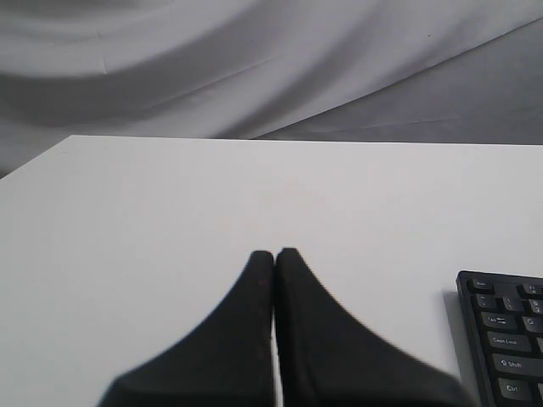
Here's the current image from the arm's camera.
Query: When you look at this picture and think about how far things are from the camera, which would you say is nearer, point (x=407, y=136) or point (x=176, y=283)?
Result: point (x=176, y=283)
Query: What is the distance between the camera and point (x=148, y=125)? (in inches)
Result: approximately 47.7 inches
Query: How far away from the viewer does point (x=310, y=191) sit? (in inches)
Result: approximately 20.4 inches
